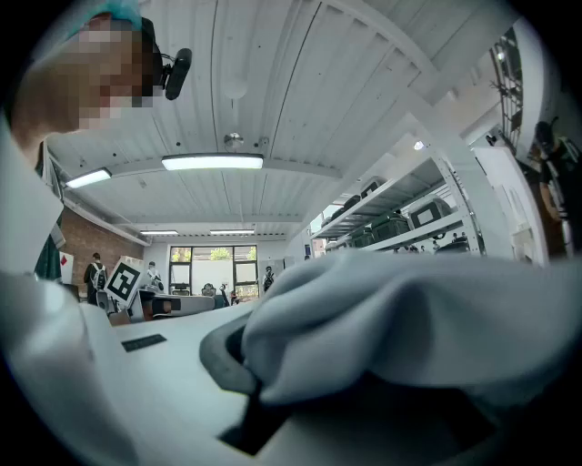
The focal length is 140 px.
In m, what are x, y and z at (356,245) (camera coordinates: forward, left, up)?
(1.462, -0.716, -0.180)

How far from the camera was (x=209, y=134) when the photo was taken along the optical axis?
4.247 ft

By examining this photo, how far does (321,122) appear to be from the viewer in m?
1.349

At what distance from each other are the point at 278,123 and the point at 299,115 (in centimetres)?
25.2

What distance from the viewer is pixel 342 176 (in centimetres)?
212.8

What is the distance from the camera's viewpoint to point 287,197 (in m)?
2.943

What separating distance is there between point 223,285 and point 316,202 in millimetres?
3437

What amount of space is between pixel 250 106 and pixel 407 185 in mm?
1665

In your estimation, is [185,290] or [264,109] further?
[185,290]

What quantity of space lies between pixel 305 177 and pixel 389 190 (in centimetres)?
159.5

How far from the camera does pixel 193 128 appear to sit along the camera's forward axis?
116.1 cm

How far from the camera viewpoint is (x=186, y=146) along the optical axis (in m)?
1.357

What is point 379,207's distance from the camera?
4.325 ft

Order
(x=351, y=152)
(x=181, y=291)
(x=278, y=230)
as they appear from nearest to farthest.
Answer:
(x=351, y=152) < (x=181, y=291) < (x=278, y=230)

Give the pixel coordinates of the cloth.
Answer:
(408,318)

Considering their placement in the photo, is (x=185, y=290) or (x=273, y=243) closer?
(x=185, y=290)

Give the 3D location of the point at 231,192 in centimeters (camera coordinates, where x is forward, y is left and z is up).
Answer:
(248.0, 118.3, 71.4)

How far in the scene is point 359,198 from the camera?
1.433 meters
